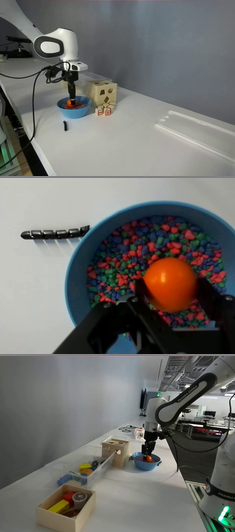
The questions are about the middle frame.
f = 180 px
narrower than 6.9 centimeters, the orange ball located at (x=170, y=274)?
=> yes
